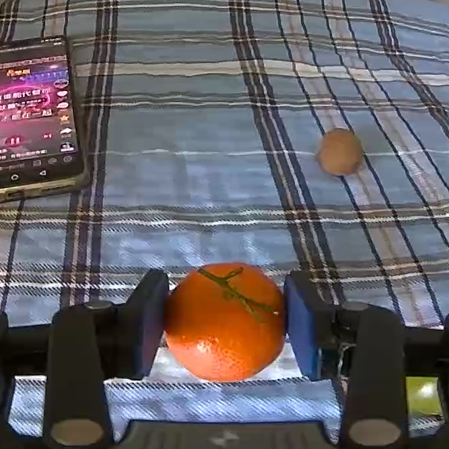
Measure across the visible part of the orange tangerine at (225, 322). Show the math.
Physical size ≈ 3.4 cm
Opposite edges: (225, 263), (225, 382)
Size in pixels = 382 - 263 = 119 px
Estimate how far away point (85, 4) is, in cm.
38.2
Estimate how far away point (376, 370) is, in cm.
7.6
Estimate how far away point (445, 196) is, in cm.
26.3
